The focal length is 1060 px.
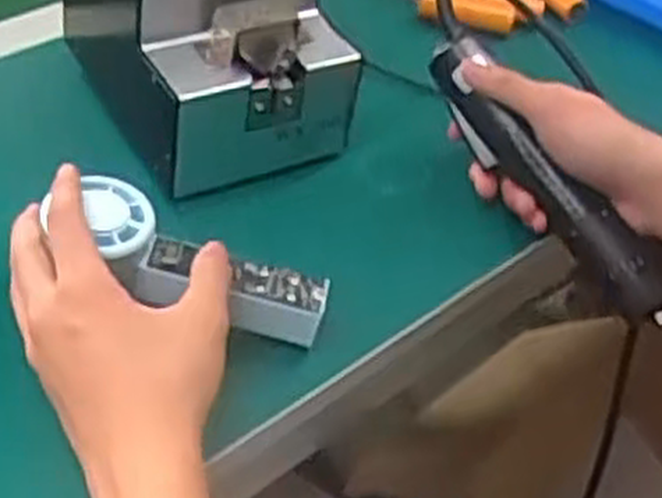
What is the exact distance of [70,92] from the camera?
2.336 ft

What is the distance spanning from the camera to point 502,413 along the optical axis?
106.0 centimetres

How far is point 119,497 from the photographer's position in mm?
438

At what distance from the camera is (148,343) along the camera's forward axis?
47.9 cm

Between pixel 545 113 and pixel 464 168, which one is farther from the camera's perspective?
pixel 464 168

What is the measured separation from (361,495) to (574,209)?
53.1 cm

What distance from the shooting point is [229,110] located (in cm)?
61.0

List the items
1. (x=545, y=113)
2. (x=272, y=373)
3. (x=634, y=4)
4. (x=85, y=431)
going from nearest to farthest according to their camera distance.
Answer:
(x=85, y=431) < (x=272, y=373) < (x=545, y=113) < (x=634, y=4)

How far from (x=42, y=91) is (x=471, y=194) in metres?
0.293

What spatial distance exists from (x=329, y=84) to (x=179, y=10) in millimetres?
100

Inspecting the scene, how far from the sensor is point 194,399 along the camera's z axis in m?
0.474

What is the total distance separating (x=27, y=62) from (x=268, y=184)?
207 mm

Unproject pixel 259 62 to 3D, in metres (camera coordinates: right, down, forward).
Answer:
(-0.041, -0.108, 0.607)

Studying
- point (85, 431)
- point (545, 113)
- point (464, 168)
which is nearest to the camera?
point (85, 431)

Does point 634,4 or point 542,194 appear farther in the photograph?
point 634,4

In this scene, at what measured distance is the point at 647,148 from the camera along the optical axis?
1.953 ft

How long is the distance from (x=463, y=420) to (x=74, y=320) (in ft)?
2.107

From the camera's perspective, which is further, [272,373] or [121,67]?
[121,67]

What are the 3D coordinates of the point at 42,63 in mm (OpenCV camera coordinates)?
(-203, -130, 727)

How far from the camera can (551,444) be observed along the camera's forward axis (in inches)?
42.58

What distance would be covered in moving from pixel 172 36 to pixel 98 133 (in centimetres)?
11.1

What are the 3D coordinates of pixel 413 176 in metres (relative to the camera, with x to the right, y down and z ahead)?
(0.051, -0.046, 0.680)

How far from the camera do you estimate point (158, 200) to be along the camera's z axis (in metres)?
0.627
